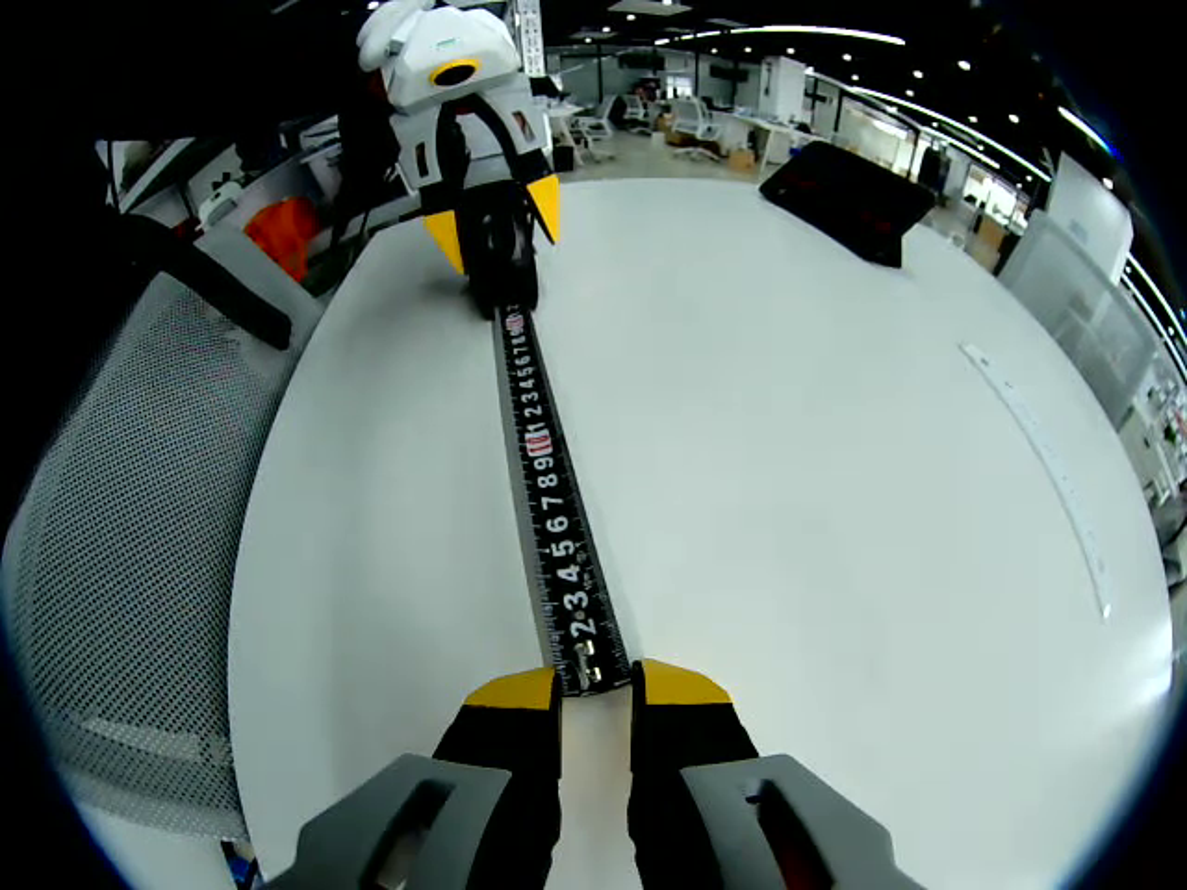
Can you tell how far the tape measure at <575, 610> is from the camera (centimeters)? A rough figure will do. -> about 13 cm
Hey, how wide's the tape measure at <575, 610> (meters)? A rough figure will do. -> about 0.03 m
